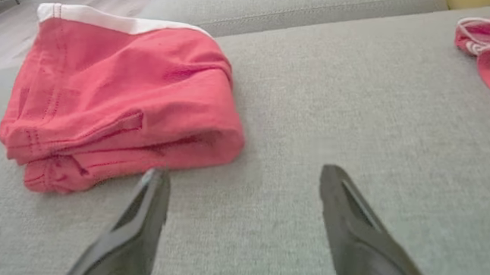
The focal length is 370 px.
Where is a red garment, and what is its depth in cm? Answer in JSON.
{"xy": [126, 127], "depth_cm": 21.1}
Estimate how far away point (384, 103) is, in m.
0.254
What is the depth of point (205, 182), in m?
0.220
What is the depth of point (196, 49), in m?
0.281
